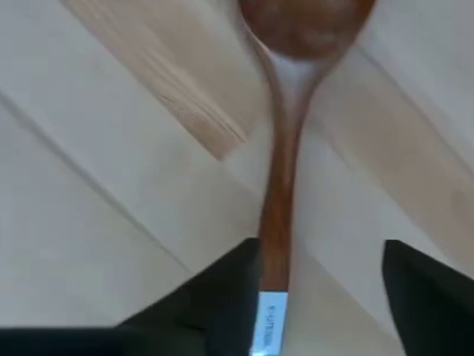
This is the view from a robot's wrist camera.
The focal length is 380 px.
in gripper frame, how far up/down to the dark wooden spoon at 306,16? Up 3 in.
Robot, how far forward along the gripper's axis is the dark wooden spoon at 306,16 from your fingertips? Around 2 in.
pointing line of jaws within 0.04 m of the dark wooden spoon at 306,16 No.
